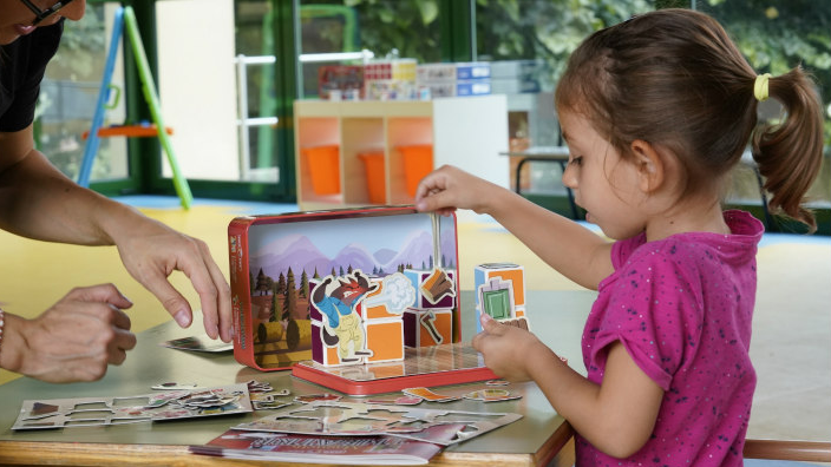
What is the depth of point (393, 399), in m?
1.181
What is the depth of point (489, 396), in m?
1.186
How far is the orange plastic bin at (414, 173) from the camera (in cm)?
660.5
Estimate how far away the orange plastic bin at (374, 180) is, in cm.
694.9
